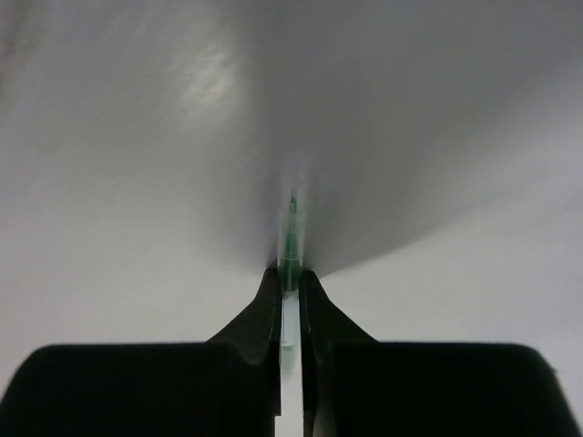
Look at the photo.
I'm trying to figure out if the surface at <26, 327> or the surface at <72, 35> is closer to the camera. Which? the surface at <72, 35>
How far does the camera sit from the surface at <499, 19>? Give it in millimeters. 77 millimetres
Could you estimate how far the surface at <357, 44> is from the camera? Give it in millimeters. 81 millimetres
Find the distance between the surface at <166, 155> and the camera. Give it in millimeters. 104 millimetres
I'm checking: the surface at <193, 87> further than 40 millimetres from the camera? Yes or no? yes
